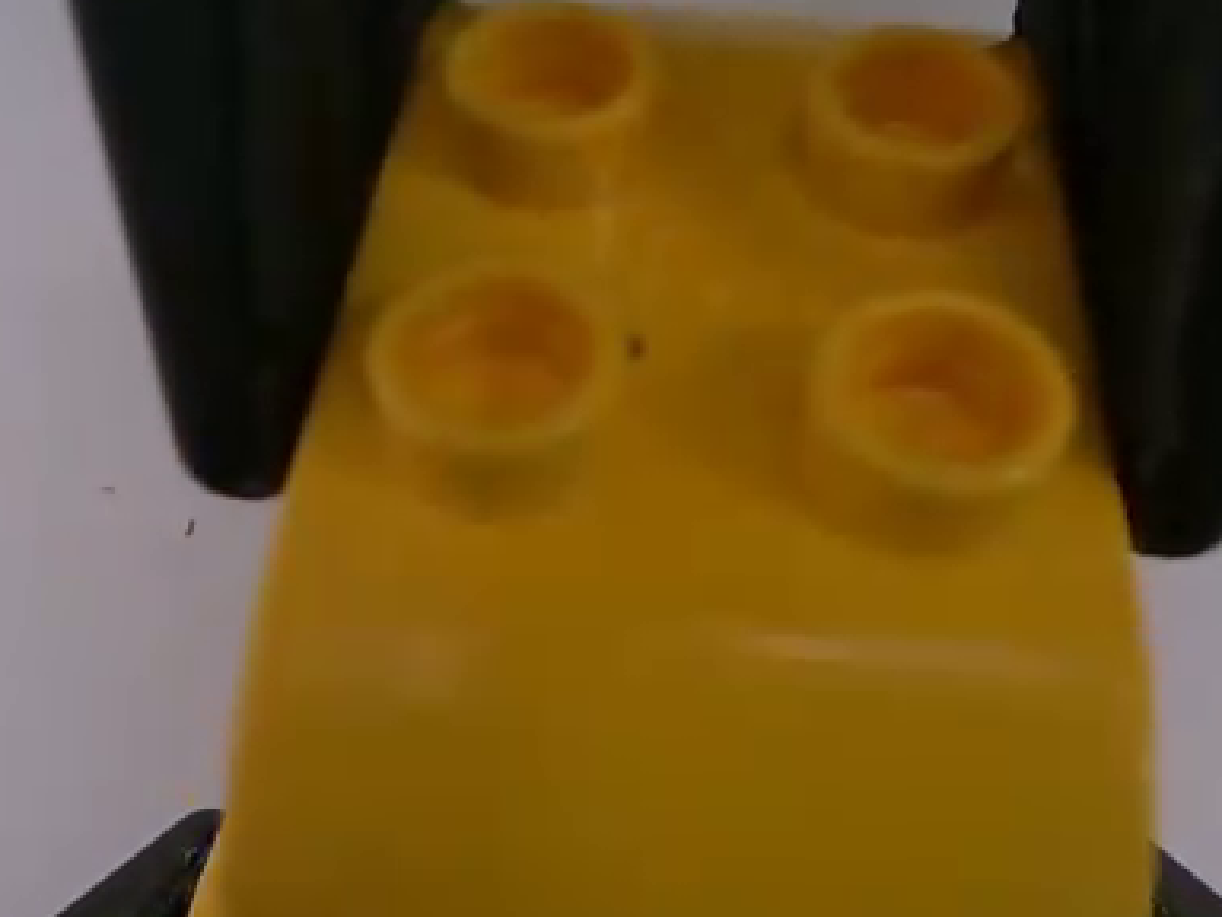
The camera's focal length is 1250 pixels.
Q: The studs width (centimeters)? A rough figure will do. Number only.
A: 1
